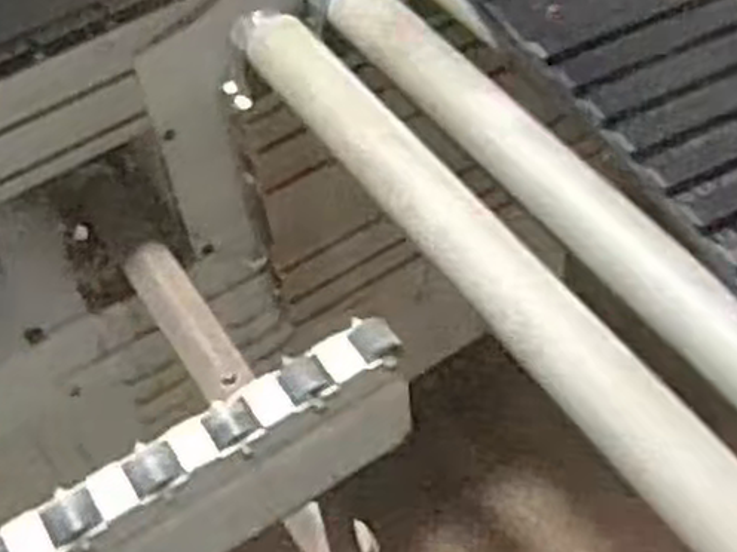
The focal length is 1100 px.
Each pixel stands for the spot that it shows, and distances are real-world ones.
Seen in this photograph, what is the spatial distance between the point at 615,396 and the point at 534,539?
94.6 centimetres

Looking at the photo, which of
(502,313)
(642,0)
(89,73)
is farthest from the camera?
(89,73)

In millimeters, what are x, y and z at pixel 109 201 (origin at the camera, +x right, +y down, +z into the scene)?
(-267, -78, 1137)

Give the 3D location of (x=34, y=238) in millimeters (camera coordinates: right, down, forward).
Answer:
(-346, -40, 1149)

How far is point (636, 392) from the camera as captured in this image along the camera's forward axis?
64.2 centimetres

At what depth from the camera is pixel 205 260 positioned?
1.138 meters

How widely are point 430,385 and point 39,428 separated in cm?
63.5

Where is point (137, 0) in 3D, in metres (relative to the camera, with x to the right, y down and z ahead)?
(-0.196, -0.233, 0.918)

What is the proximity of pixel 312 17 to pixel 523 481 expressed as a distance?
2.844 feet

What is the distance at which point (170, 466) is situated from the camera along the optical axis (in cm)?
63.7

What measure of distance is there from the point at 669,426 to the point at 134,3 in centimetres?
56.5

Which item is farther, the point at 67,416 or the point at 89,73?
the point at 67,416

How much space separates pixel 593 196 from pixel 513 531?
877mm

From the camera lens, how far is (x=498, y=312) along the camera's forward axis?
68.9 centimetres

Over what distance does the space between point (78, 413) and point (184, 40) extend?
0.426m

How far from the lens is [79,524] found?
24.51 inches

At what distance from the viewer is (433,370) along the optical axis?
160.5 cm

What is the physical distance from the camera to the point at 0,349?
1088 mm

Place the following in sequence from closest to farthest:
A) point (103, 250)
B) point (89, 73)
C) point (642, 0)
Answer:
point (642, 0) < point (89, 73) < point (103, 250)

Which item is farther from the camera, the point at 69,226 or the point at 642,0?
the point at 69,226

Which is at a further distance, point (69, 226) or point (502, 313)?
point (69, 226)

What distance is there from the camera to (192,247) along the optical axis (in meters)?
1.121

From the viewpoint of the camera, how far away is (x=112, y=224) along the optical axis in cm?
114.3
